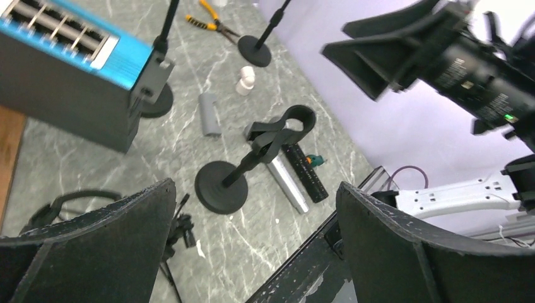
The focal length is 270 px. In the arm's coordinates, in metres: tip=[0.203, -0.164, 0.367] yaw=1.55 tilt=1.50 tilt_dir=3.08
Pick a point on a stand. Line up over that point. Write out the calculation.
Stand: at (221, 189)
Going straight down, the gripper lands at: (141, 280)
Gap right in the image ≈ 0.103 m
Gap up in the image ≈ 0.168 m
Image right, in the arm's axes = (cos(yaw), sin(yaw)) = (cos(1.55), sin(1.55)) = (0.021, 1.000)
Image up, in the arm's axes = (-sin(yaw), cos(yaw)) = (-1.000, 0.021)
Move = gap right * image right + gap up * image up = 0.103 * (0.021, 1.000) + 0.168 * (-1.000, 0.021) = (-0.166, 0.107) m
Target = tip + move = (0.203, -0.164) + (-0.166, 0.107) = (0.037, -0.057) m
Distance to move = sqrt((-0.166)^2 + 0.107^2) = 0.197 m
Lined up already (within 0.02 m)? 0.197 >= 0.02, so no
